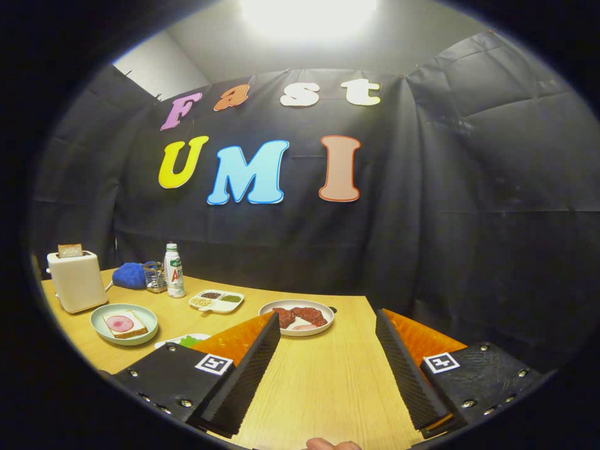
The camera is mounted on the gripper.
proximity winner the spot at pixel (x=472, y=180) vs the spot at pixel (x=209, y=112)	the spot at pixel (x=472, y=180)
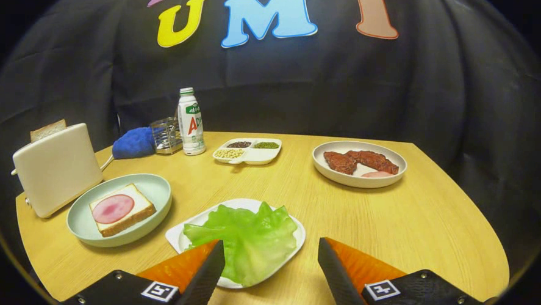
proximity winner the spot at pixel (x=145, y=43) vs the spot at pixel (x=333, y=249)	the spot at pixel (x=333, y=249)
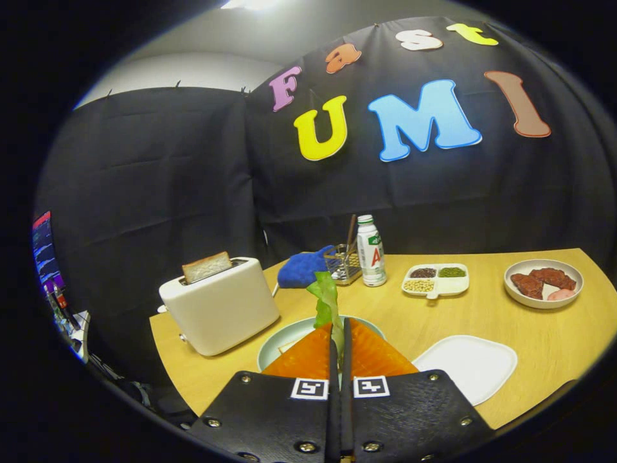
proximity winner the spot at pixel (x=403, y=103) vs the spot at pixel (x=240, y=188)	the spot at pixel (x=403, y=103)
